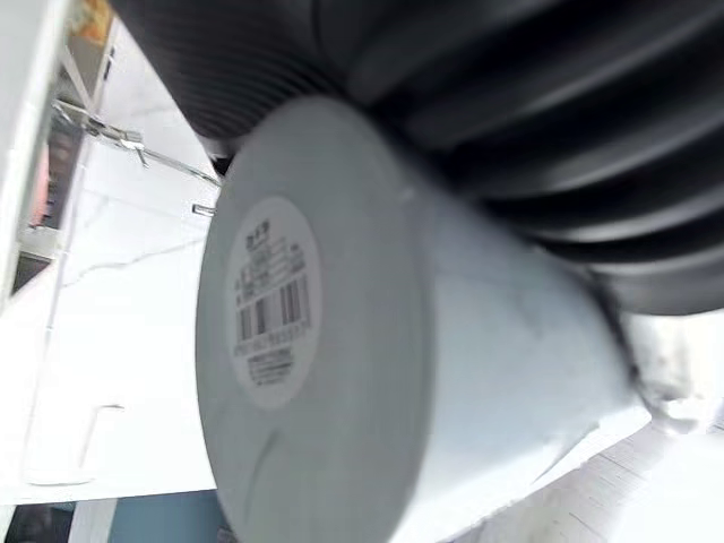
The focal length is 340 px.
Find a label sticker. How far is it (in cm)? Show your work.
Location: (273, 276)
Edge pixels: (273, 197), (273, 407)
Size in the image = 407 - 197 = 210 px
Real size ≈ 4.5 cm
Distance = focal length × real size / size in the image = 340 × 4.5 / 210 = 7.3 cm
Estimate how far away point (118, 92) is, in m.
0.74
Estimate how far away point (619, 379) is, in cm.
7.4
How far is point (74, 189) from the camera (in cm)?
76.6
